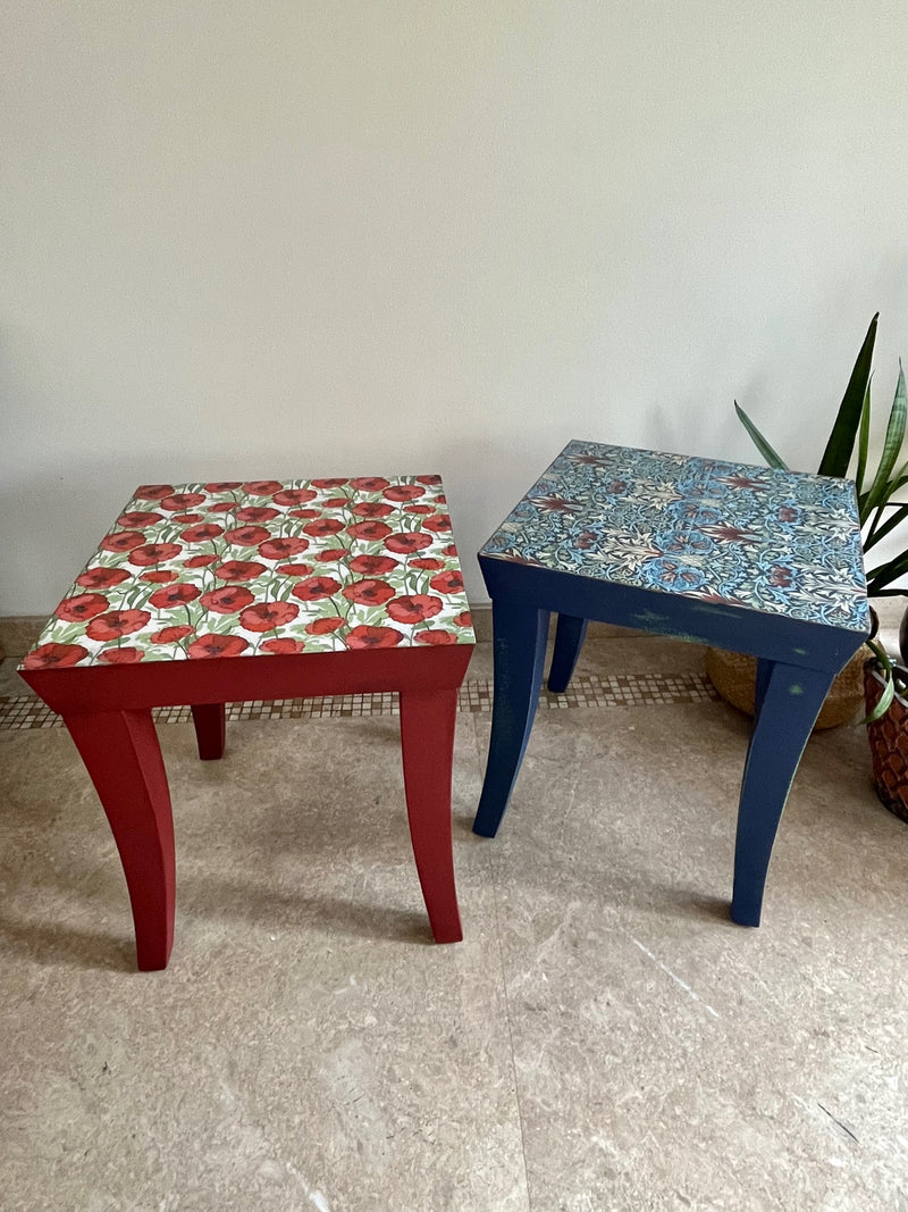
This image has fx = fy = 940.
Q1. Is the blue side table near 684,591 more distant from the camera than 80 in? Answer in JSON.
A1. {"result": false}

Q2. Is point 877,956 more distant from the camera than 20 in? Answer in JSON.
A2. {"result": true}

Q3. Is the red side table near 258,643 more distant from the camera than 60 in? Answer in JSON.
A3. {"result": false}

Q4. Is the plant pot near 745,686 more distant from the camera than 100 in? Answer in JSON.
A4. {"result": false}

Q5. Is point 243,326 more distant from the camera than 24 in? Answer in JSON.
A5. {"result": true}

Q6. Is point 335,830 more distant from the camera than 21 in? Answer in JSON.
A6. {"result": true}

